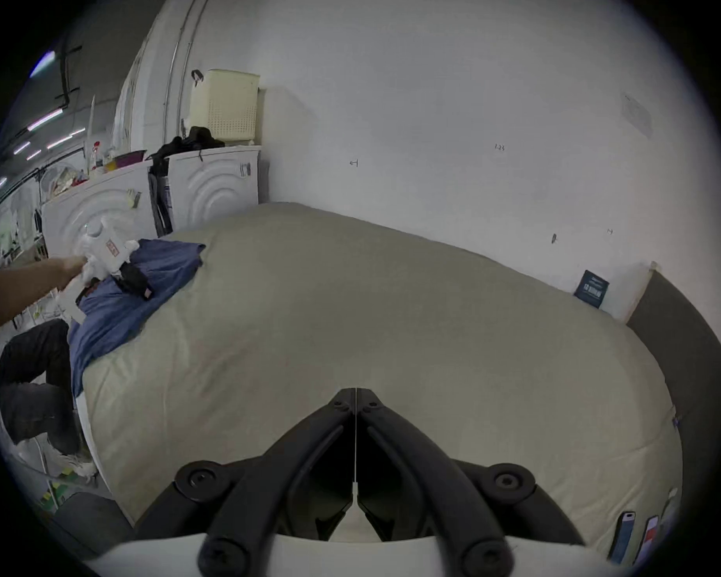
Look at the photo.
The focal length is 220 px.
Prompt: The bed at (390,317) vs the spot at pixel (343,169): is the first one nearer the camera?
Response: yes

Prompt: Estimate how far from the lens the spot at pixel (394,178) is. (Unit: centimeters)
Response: roughly 93.4 centimeters

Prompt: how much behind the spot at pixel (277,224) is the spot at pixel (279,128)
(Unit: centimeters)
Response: roughly 24.9 centimeters

